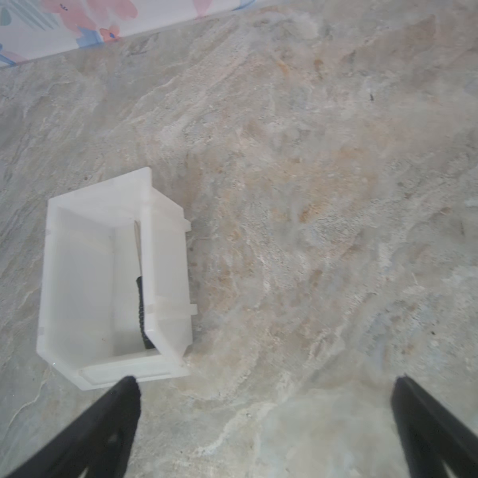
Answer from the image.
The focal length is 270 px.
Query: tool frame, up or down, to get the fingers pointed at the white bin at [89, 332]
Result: down
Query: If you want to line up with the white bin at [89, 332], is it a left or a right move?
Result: left
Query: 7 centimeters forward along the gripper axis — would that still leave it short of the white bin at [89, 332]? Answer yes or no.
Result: yes
